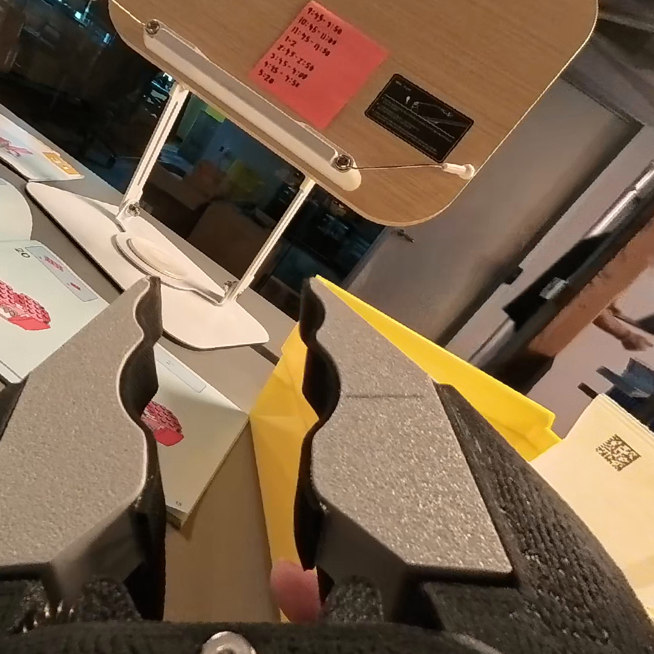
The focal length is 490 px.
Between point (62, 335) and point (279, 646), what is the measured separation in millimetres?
242

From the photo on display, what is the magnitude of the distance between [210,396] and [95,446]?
0.772ft

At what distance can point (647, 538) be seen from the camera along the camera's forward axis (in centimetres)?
22.0

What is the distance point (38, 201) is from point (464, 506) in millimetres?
410

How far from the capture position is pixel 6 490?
0.065m

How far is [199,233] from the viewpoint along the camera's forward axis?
110.40 inches

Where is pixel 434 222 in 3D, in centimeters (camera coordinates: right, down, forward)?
(78.5, -81.4, 405.1)

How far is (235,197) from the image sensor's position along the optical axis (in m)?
3.788

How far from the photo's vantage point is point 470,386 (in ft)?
1.177

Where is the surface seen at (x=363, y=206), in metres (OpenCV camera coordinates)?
(0.023, -0.090, 0.377)

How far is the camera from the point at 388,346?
0.355 feet

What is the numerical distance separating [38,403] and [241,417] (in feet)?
0.769

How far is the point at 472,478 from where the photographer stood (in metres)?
0.080

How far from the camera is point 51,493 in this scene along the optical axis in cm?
6.6

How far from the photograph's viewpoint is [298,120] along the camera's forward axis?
0.382 m

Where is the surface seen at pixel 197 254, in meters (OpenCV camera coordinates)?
(-0.160, -0.088, 0.568)
